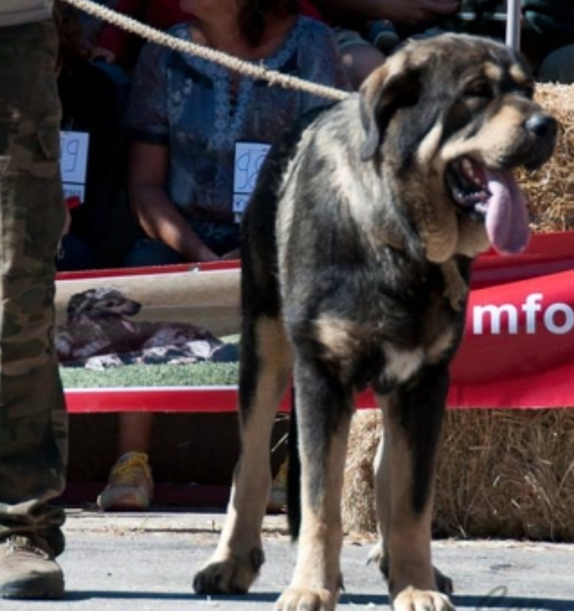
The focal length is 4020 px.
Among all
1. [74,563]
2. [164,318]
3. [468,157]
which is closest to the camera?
[468,157]

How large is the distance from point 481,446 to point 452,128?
379 centimetres

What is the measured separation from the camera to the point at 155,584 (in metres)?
10.4

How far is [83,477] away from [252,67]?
3881 millimetres

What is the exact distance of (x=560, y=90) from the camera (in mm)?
12585

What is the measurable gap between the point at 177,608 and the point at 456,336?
934 millimetres

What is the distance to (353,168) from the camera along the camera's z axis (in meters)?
9.36

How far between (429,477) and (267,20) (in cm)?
542

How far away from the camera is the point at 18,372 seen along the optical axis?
9.61 metres

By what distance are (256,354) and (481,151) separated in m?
1.45

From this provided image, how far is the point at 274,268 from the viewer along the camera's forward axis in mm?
9930

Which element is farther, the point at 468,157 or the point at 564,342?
the point at 564,342

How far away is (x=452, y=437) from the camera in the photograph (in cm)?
1265

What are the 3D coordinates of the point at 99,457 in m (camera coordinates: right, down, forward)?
(-0.66, 0.54, 14.27)

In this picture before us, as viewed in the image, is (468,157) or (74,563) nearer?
(468,157)

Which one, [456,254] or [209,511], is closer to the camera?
[456,254]

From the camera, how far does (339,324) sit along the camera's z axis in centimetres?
921

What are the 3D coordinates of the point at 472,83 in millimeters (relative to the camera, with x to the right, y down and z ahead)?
(410, -492, 8888)

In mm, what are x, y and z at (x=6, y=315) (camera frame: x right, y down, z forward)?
(-666, 24, 9535)

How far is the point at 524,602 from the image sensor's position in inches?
391

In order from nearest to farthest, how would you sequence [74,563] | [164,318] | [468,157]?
[468,157], [74,563], [164,318]

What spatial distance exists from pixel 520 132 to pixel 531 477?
13.1 ft

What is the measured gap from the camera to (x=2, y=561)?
9.64m
